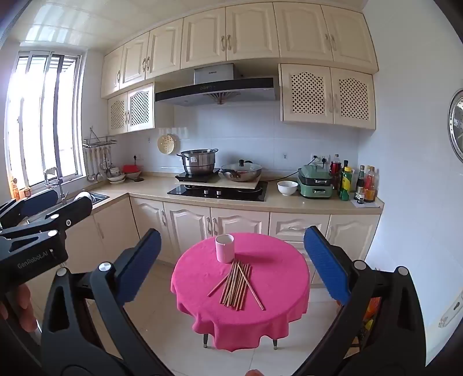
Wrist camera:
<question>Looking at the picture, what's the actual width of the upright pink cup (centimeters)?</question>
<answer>7.8 cm</answer>
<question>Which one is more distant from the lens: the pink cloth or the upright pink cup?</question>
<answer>The upright pink cup</answer>
